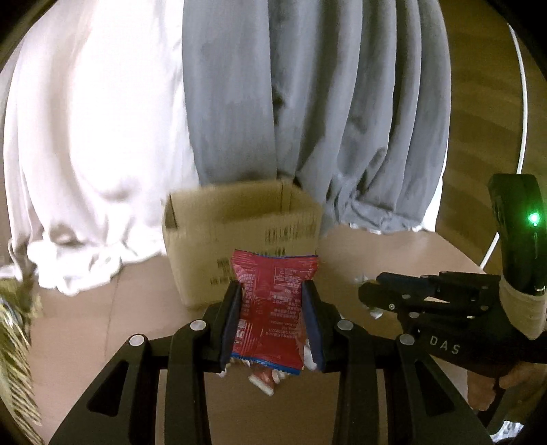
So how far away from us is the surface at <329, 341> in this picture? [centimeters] Approximately 6.9cm.
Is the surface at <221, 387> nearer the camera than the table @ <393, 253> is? Yes
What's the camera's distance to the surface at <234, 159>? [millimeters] Around 384mm.
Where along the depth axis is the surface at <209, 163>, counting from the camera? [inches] 15.8in, roughly.
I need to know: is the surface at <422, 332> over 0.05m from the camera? Yes
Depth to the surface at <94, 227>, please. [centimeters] I'd say 32.9cm.
